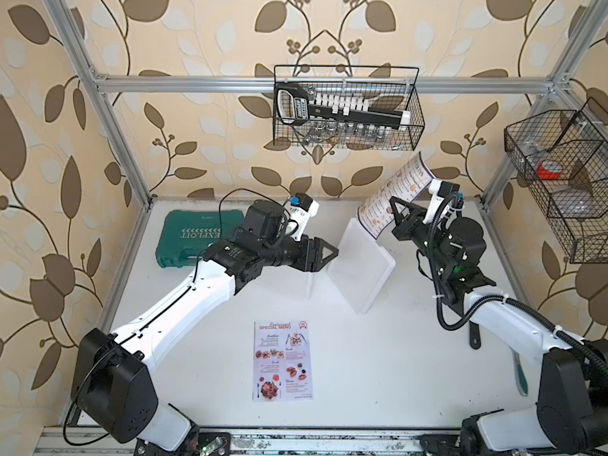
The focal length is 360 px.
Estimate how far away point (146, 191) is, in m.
1.233
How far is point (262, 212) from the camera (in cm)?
59.0
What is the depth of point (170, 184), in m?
1.219
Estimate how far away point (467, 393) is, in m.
0.830
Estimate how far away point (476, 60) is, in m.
0.892
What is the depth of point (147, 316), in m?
0.475
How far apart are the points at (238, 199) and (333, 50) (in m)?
0.565
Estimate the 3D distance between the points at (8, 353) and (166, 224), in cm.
51.3
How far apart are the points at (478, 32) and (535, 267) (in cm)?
66.8
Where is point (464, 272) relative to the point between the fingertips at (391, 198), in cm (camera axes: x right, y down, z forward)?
10.0, 15.2, -12.9
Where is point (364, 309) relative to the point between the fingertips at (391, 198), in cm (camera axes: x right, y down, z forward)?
-3.6, 27.5, 13.5
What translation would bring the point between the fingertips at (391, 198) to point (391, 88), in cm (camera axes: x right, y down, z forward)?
3.2, -29.3, 12.2
